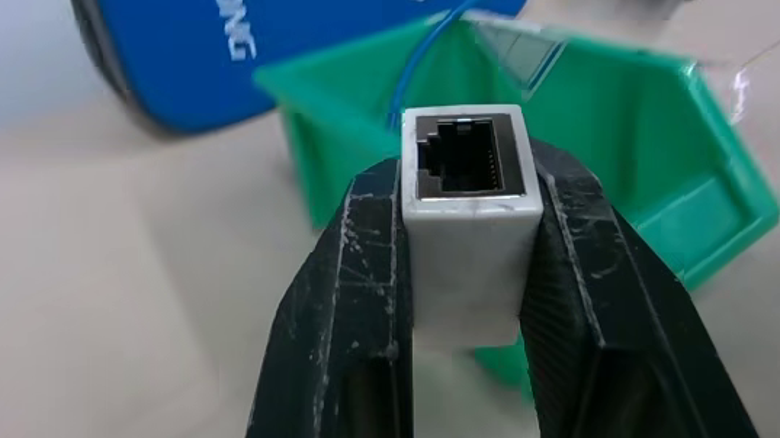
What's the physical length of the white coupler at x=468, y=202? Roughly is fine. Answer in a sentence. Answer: I'd say 38 mm.
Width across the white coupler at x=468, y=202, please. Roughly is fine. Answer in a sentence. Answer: My estimate is 17 mm.
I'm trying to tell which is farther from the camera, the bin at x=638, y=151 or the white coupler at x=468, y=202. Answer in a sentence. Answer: The bin is further away.
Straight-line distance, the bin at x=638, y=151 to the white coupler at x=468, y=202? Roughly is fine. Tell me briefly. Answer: Best guess: 158 mm.
